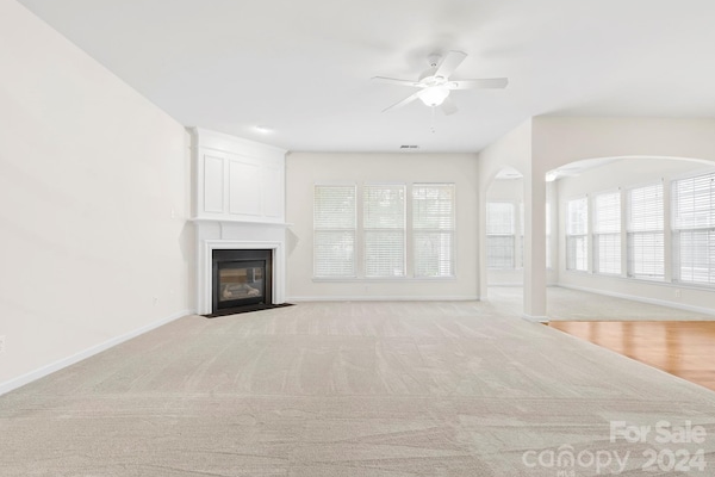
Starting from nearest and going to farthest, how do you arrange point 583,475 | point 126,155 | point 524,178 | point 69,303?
point 583,475 → point 69,303 → point 126,155 → point 524,178

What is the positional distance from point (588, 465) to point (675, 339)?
141 inches

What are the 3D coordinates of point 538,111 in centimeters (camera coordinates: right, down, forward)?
(237, -167, 505)

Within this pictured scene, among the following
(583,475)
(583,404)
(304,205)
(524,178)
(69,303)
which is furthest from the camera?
(304,205)

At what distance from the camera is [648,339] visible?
442 cm

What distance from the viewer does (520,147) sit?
5646mm

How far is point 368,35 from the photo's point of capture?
3180 mm

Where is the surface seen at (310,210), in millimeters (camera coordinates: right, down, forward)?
(-898, -532, 7230)

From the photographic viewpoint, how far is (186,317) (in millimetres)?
5521

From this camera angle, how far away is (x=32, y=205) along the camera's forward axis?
2887 mm

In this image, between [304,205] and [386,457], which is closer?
[386,457]

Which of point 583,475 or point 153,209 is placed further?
point 153,209

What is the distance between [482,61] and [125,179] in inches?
154

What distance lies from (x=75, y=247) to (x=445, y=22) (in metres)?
3.69

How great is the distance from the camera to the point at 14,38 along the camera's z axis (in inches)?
108

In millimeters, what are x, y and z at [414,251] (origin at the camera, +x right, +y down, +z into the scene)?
(1098, 243, 7434)

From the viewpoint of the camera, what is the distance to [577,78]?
4049mm

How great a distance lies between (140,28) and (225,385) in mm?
2929

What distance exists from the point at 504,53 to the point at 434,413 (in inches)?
122

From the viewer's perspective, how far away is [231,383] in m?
2.92

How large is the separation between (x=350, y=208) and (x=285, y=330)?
10.6ft

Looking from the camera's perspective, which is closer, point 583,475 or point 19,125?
point 583,475

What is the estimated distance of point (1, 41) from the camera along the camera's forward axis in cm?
265
